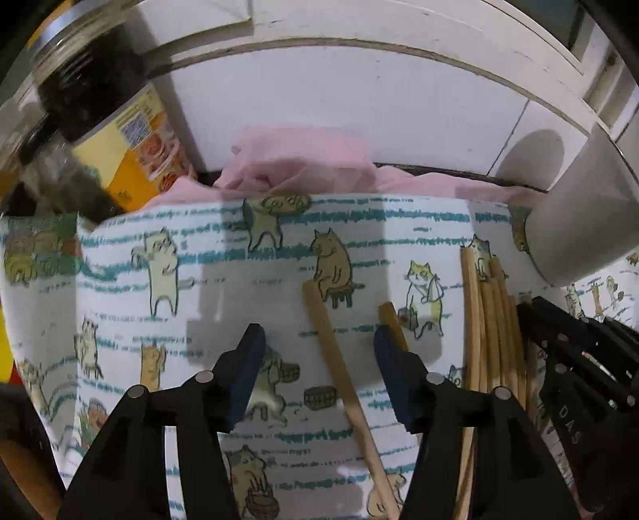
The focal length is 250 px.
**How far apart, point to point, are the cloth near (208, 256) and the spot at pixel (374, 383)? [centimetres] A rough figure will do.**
About 12cm

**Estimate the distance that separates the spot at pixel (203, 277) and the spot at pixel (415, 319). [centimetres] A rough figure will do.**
About 12cm

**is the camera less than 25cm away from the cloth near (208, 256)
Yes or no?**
Yes

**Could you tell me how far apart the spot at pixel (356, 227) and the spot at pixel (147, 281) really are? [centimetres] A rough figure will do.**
About 13cm

